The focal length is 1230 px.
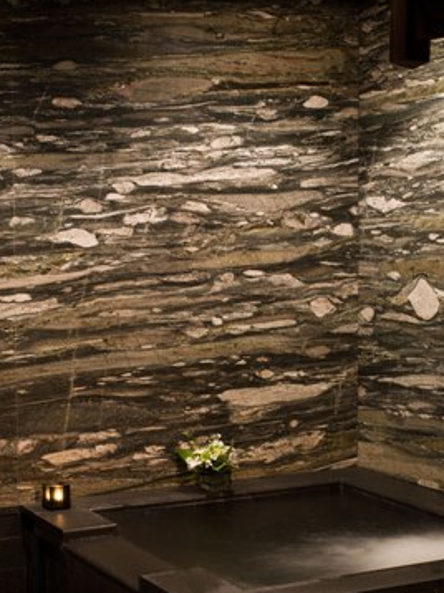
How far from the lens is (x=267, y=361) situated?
562 centimetres

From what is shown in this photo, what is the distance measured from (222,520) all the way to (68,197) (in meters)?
1.49

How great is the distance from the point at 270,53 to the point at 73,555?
2.42 meters

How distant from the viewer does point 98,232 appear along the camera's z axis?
206 inches

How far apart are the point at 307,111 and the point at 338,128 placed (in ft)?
0.61

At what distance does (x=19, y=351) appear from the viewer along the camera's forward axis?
511cm

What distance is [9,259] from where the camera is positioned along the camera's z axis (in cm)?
507

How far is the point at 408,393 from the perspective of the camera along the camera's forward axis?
5521 mm

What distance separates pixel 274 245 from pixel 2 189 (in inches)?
50.8

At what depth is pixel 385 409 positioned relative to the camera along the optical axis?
5.67 metres

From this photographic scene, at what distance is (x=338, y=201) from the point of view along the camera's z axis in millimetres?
5755

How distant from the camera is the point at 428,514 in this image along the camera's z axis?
5.01m

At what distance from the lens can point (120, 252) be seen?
5286 mm

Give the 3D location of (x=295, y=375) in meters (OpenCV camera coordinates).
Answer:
(0.34, 0.37, 5.69)

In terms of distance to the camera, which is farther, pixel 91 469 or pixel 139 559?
pixel 91 469

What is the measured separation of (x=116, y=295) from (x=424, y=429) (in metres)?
1.48

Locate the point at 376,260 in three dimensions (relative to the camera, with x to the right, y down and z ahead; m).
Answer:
(0.72, -0.17, 5.70)

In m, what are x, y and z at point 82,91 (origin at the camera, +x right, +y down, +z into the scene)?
(-0.59, -0.86, 5.16)

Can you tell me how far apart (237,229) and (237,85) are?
2.11 ft

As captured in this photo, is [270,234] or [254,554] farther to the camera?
[270,234]
